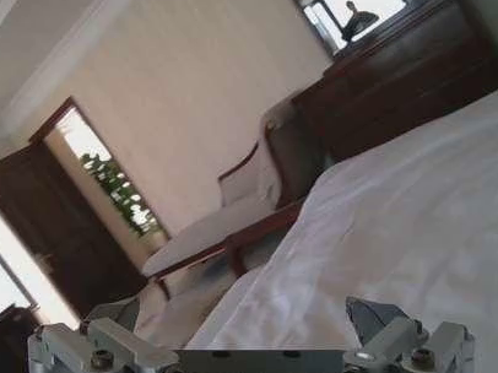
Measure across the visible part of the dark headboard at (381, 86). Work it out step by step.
Actual size ~ 110.3 cm
Edges: (310, 124), (484, 32)
Size in pixels = sqrt((484 - 310)**2 + (124 - 32)**2) = 197 px
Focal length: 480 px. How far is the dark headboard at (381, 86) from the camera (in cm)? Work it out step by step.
Distance = focal length * actual size / size in pixels = 480 * 110.3 / 197 = 268.8 cm
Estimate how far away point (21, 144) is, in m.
5.221
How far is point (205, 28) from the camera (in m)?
3.754
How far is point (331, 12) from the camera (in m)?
3.236
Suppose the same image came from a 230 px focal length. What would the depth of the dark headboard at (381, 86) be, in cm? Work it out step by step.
Distance = focal length * actual size / size in pixels = 230 * 110.3 / 197 = 128.8 cm
